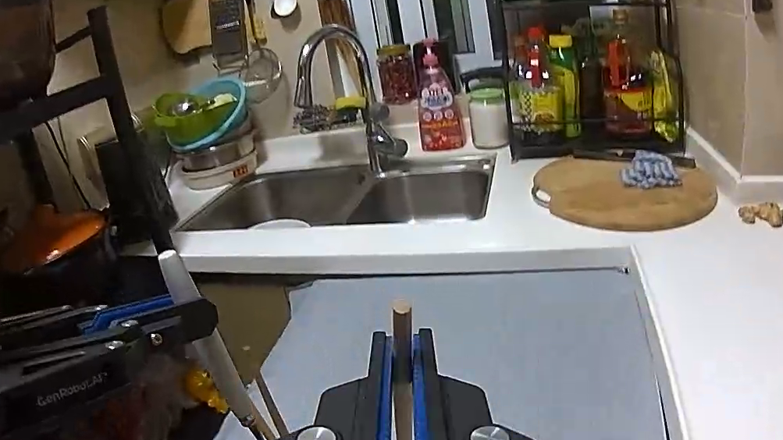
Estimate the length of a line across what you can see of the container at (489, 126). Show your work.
True span ≈ 15.1 cm
Edge pixels: (485, 86), (490, 148)
Apparent span = √((490 - 485)² + (148 - 86)²) = 62 px
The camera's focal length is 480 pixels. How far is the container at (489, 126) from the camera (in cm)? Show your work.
Depth = focal length × true span / apparent span = 480 × 15.1 / 62 = 116.9 cm
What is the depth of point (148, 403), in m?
0.854
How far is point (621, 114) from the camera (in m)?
0.944
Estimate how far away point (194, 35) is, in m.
1.238
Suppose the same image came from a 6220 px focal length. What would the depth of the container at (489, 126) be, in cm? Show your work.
Depth = focal length × true span / apparent span = 6220 × 15.1 / 62 = 1514.9 cm
